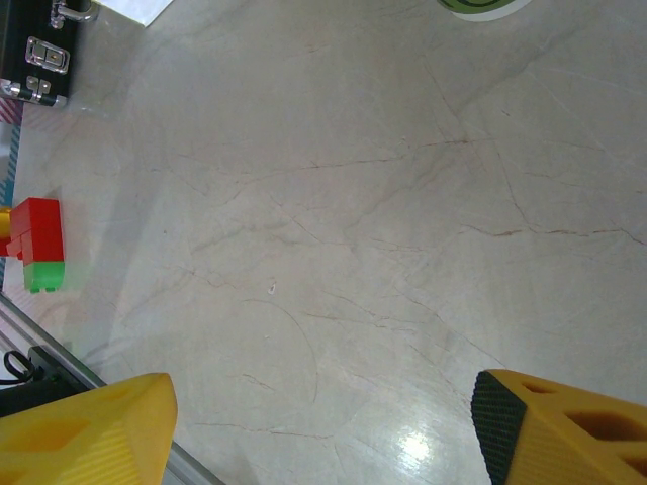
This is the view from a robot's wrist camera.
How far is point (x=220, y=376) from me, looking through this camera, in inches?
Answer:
12 inches
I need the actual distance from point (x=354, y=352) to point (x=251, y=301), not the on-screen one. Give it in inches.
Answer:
4 inches
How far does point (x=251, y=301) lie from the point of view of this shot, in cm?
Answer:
30 centimetres
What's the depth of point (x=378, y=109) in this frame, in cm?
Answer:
24 centimetres
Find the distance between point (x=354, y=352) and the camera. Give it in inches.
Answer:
10 inches
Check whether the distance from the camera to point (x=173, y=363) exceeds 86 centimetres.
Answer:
Nope
